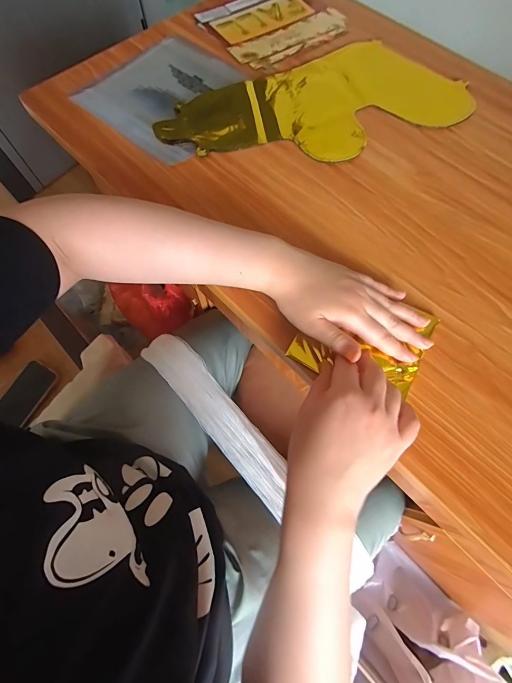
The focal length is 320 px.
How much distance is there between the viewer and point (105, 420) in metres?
0.49

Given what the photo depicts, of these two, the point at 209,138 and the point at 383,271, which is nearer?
the point at 383,271

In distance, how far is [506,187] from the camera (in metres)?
0.42

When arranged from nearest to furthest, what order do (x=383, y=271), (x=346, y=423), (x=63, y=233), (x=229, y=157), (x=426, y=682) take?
(x=346, y=423) → (x=63, y=233) → (x=383, y=271) → (x=229, y=157) → (x=426, y=682)

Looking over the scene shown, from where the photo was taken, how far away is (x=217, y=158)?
1.418ft

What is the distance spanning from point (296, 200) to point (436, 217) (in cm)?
17.0

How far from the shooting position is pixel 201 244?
0.30 meters

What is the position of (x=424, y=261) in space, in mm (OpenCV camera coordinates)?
(194, -92, 373)

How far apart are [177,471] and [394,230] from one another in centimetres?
42.4

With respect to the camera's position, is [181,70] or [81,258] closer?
[81,258]

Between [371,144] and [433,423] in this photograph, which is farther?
[371,144]

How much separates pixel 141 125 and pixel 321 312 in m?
0.38

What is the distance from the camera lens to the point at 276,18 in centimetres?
53.2

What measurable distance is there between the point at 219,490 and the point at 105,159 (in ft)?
1.71

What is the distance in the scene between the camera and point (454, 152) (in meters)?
0.44

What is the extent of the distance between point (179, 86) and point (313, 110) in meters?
0.20

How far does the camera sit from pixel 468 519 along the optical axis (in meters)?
0.28

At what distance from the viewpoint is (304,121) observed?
453 mm

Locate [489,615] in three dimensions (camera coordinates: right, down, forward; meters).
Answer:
(0.454, 0.532, 0.630)

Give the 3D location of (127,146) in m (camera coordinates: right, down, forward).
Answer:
(-0.175, -0.264, 0.441)

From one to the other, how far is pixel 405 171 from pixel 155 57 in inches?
16.27

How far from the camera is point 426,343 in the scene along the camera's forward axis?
1.075 ft

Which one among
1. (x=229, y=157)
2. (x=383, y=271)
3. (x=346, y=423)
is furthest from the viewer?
(x=229, y=157)
